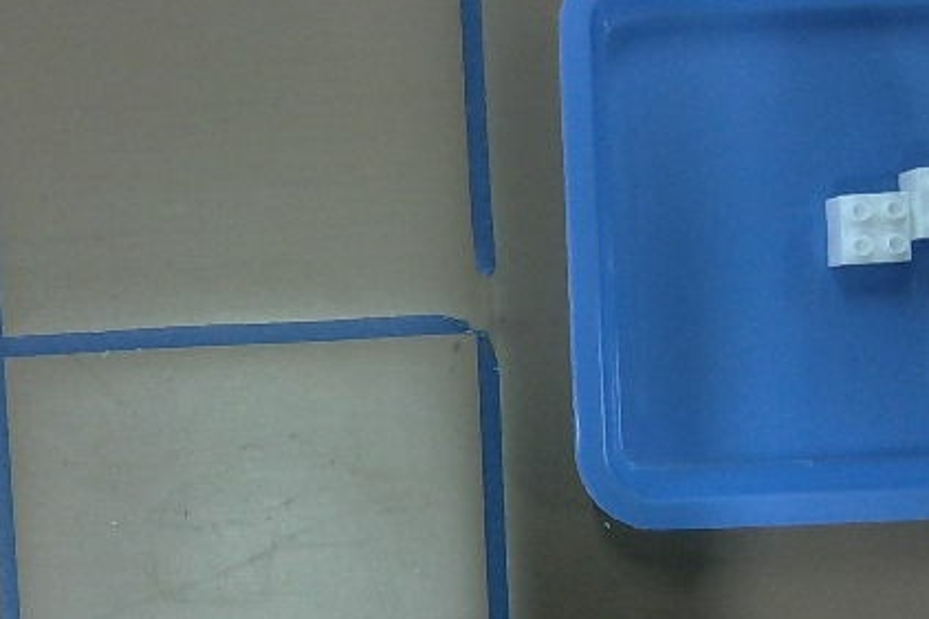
- Is the pixel column number of the block at (x=870, y=227) lower than that of the image's centre column?
- No.
- To keep the blue tray at (x=749, y=80) in view, which half of the photo should you cover, the right or left?
- Left.
